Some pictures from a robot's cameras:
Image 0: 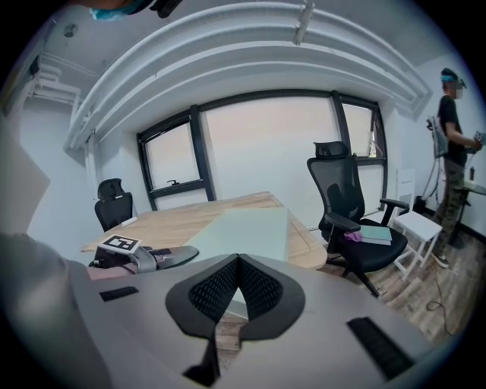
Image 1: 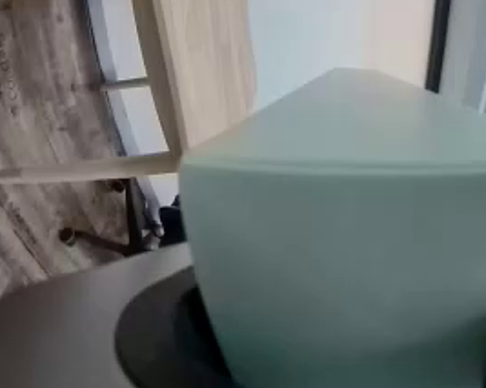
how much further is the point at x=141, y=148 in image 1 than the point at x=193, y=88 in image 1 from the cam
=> Roughly 101.4 cm.
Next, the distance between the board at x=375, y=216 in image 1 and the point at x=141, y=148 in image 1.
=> Straight line: 156.6 cm.
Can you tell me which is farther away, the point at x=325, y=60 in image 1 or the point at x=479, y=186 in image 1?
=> I think the point at x=325, y=60 in image 1.
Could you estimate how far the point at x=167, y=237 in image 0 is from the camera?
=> I'd estimate 41.4 cm.
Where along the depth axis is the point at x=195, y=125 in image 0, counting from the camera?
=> It's roughly 101.0 cm from the lens.
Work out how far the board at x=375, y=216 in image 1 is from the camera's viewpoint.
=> Estimated at 5.0 cm.
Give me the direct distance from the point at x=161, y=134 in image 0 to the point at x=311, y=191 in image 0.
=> Just about 182.6 cm.
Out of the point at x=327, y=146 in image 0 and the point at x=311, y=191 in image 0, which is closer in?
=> I'd say the point at x=327, y=146 in image 0.
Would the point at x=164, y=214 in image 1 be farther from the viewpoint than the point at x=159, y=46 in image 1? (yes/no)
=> Yes.
